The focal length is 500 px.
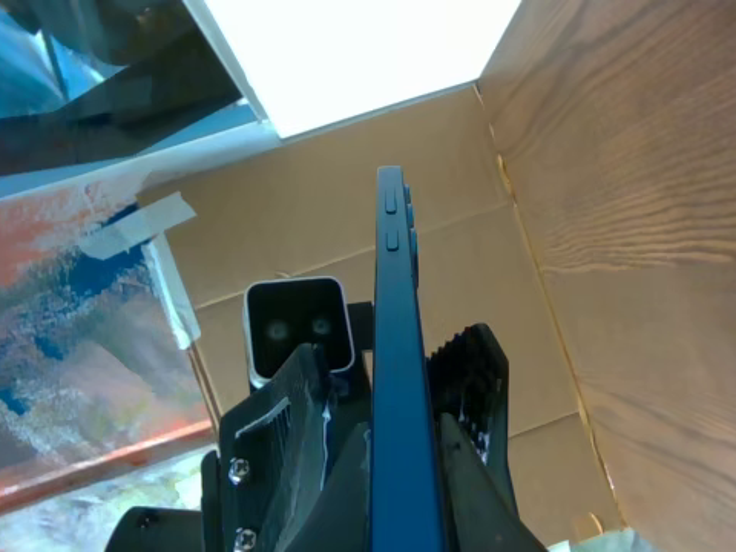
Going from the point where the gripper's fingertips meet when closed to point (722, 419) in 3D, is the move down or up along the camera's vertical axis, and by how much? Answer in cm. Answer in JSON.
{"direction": "down", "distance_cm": 10.7}

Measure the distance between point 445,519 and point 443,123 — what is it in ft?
2.749

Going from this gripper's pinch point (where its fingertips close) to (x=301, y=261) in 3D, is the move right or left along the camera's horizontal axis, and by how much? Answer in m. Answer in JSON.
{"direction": "left", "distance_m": 0.113}

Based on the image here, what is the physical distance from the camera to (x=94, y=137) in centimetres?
80.3

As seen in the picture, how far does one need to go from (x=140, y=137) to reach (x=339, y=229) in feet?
1.157

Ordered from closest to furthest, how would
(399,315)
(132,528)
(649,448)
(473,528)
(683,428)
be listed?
(473,528), (399,315), (132,528), (683,428), (649,448)

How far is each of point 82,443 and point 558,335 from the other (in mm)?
807

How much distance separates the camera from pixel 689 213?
0.427 meters

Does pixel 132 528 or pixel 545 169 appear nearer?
pixel 132 528

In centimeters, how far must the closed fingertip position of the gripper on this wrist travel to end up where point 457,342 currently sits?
5.0

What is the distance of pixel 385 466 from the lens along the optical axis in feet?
0.227

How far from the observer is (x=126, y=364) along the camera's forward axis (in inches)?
32.40

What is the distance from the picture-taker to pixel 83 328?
32.36 inches

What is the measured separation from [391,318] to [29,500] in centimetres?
97.3

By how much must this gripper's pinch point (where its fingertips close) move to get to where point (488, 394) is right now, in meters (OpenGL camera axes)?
(0.027, 0.004, -0.032)

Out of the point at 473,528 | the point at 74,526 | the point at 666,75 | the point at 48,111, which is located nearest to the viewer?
the point at 473,528

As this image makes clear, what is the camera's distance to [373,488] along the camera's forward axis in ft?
0.219

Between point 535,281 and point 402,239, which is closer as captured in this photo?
point 402,239

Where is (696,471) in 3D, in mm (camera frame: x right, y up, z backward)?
(378, -225, -549)

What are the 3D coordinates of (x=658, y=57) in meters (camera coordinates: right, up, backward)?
(0.243, 0.183, -0.401)

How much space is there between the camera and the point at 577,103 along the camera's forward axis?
21.57 inches

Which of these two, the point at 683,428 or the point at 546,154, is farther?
the point at 546,154

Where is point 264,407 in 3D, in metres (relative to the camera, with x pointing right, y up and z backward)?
(-0.032, -0.041, -0.157)

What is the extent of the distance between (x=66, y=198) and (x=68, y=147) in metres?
0.080

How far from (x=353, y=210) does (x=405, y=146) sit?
0.461 ft

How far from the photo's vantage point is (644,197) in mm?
481

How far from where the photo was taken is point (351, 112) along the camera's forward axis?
830mm
